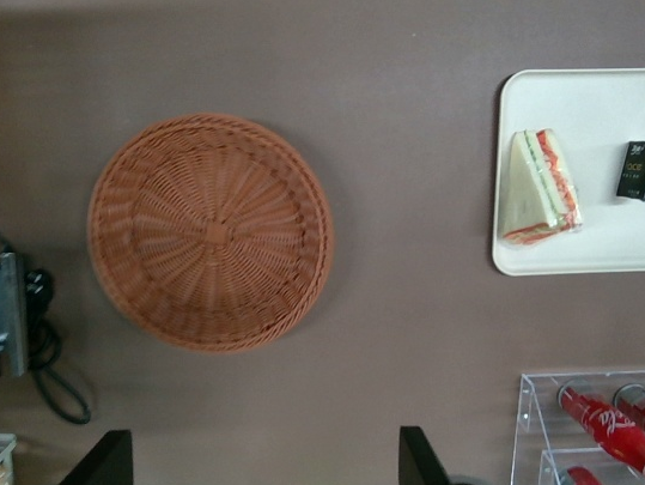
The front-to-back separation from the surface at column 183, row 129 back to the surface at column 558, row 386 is fourteen centimetres.
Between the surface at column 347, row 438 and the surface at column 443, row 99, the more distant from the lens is the surface at column 347, row 438.
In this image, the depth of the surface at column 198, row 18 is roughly fifty-six centimetres.
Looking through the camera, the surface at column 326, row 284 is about sixty-three centimetres away.
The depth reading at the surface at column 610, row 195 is sixty-one centimetres.
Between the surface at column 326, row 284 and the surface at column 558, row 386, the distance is thirty-eight centimetres.
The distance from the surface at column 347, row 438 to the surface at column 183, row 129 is forty-nine centimetres.
